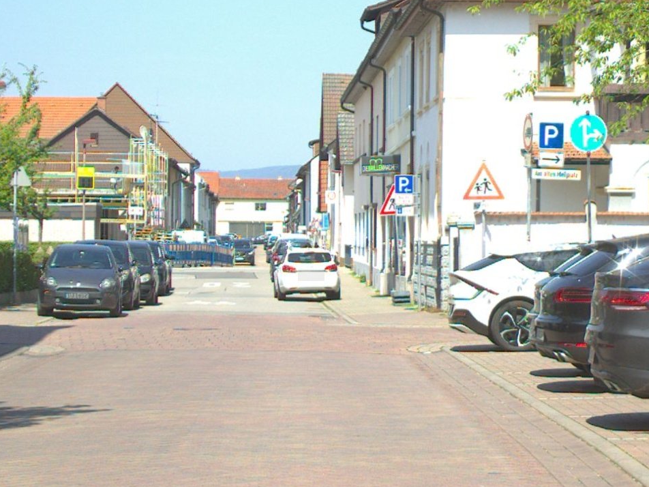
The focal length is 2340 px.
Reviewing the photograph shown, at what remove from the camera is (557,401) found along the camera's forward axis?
73.0 ft

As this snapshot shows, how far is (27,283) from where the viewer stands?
175 ft

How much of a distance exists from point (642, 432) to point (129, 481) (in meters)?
5.18

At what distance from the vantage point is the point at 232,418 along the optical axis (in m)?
19.4

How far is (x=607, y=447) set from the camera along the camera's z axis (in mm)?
17252

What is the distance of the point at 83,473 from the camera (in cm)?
1506

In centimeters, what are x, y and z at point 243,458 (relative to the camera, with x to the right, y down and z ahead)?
(-55, 145, 1592)

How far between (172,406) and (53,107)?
35.8 metres

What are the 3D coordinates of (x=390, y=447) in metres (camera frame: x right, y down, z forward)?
(0.48, 1.46, 16.86)

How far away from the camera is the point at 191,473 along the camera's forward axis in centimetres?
1484

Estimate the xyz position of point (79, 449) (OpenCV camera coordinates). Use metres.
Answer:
(-1.74, 1.46, 16.63)

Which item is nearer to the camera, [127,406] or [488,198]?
[127,406]

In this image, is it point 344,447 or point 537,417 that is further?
point 537,417

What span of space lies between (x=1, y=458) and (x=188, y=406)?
5089 mm

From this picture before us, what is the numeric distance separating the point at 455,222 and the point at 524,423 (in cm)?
3138

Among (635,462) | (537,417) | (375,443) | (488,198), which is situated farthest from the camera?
(488,198)

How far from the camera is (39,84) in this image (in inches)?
2205

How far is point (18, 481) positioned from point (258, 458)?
6.31 feet

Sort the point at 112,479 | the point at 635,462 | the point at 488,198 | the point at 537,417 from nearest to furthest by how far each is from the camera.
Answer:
the point at 112,479 < the point at 635,462 < the point at 537,417 < the point at 488,198

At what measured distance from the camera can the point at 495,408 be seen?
21461 millimetres

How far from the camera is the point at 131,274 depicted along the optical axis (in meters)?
47.9

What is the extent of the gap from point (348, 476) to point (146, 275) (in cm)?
3910

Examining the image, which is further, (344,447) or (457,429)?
(457,429)
